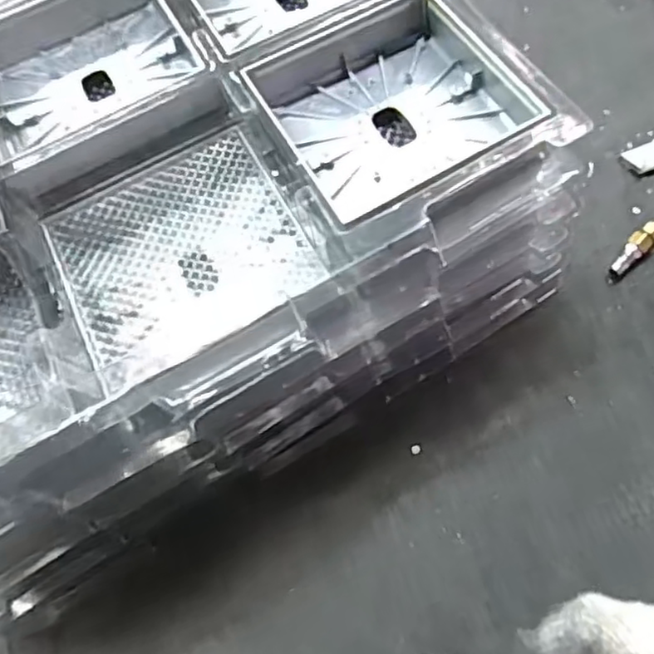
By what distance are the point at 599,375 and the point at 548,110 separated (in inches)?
8.60

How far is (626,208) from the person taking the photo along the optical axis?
0.52 metres

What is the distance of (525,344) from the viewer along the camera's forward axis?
19.12 inches

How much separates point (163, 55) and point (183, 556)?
1.145 ft

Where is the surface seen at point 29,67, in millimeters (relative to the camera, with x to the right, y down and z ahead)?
(-208, -188, 480)

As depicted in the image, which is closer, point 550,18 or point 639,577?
point 639,577

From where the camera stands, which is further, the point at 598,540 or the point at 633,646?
the point at 598,540

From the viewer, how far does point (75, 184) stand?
424mm

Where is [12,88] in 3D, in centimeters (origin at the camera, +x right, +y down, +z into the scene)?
(-21.4, -16.9, 47.1)

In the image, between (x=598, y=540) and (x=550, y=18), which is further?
(x=550, y=18)

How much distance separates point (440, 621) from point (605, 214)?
34.0cm

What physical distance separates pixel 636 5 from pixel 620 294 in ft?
1.12

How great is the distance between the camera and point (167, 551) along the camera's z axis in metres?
0.49

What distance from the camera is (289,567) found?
46.1 centimetres

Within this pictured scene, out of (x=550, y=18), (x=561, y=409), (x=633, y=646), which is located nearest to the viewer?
(x=633, y=646)

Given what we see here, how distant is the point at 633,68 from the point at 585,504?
419mm

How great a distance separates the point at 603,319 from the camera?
48.2 centimetres

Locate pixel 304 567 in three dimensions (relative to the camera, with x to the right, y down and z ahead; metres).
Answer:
(-0.010, 0.158, 0.458)

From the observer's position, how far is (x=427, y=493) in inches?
18.07

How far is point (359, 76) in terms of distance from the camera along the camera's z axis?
16.32 inches

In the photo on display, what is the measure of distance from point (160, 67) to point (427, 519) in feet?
1.20

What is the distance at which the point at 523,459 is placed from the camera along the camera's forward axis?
1.480 ft

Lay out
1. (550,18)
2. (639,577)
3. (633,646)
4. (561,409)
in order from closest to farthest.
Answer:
1. (633,646)
2. (639,577)
3. (561,409)
4. (550,18)
